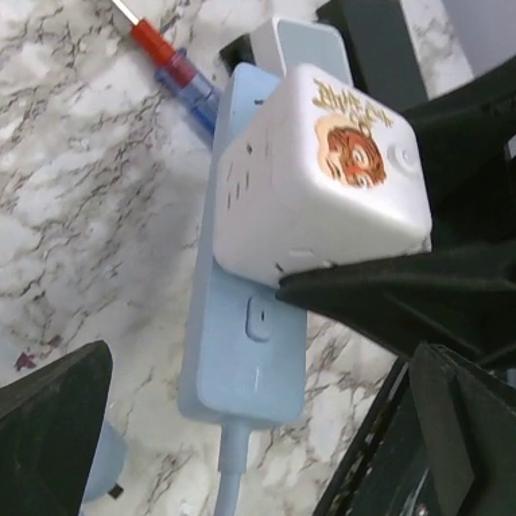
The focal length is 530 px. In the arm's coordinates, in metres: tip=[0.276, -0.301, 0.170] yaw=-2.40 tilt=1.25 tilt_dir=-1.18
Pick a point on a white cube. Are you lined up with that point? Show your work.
White cube: at (321, 182)
Going straight down, the gripper lands at: (51, 379)
Gap right in the image ≈ 0.006 m
Gap up in the image ≈ 0.049 m
Image right, in the arm's axes = (cos(yaw), sin(yaw)) = (cos(-2.40), sin(-2.40)) = (-0.737, -0.675)
Image up, in the arm's axes = (-sin(yaw), cos(yaw)) = (0.675, -0.737)
Move = gap right * image right + gap up * image up = 0.006 * (-0.737, -0.675) + 0.049 * (0.675, -0.737) = (0.029, -0.040) m
New position = tip + move = (0.276, -0.301) + (0.029, -0.040) = (0.305, -0.341) m
Length of the move = sqrt(0.029^2 + (-0.040)^2) = 0.049 m
Lined up (within 0.02 m)? 0.049 >= 0.02, so no
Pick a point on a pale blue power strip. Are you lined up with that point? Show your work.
Pale blue power strip: at (244, 360)
Going straight down, the gripper lands at: (51, 379)
Gap right in the image ≈ 0.022 m
Gap up in the image ≈ 0.003 m
Image right, in the arm's axes = (cos(yaw), sin(yaw)) = (cos(-2.40), sin(-2.40)) = (-0.737, -0.675)
Image up, in the arm's axes = (-sin(yaw), cos(yaw)) = (0.675, -0.737)
Move = gap right * image right + gap up * image up = 0.022 * (-0.737, -0.675) + 0.003 * (0.675, -0.737) = (-0.014, -0.017) m
New position = tip + move = (0.276, -0.301) + (-0.014, -0.017) = (0.262, -0.318) m
Length of the move = sqrt((-0.014)^2 + (-0.017)^2) = 0.022 m
Lined up (within 0.02 m)? 0.022 >= 0.02, so no
